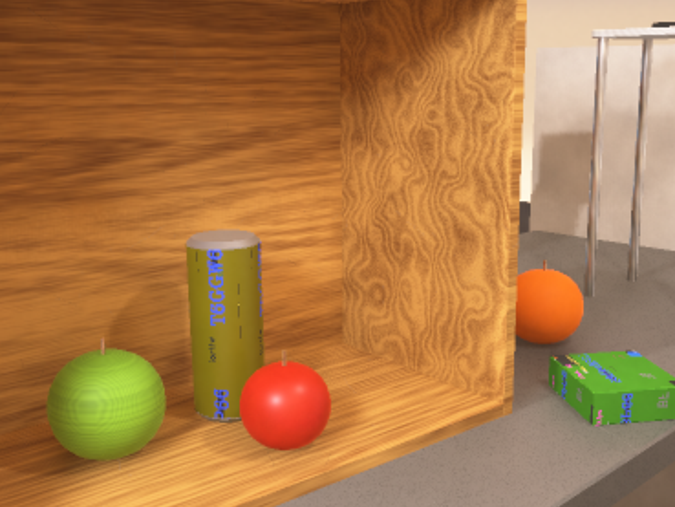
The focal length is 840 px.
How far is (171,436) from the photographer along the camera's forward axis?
23.30 inches

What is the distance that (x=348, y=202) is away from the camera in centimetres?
75.3

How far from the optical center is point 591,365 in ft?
2.21

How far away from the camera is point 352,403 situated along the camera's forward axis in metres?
0.65

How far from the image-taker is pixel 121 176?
2.050 feet

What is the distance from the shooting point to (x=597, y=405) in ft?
2.03

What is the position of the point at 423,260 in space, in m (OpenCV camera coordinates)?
(0.070, 0.006, 0.687)

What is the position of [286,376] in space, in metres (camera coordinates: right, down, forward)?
(-0.033, 0.080, 0.552)

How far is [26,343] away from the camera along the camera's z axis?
60.0 centimetres

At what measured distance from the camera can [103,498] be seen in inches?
19.96

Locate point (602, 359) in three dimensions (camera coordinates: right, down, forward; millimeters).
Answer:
(216, 87, 685)

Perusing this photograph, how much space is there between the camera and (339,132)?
0.74 metres
